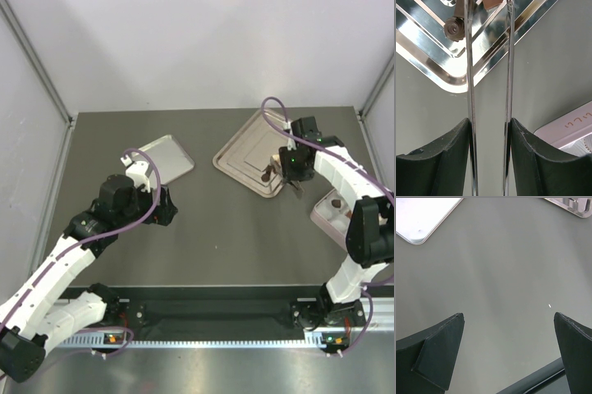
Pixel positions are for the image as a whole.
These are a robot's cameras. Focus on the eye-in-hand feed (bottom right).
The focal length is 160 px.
Right now, the dark rail at (553, 377) is 28.5 cm from the gripper tips.
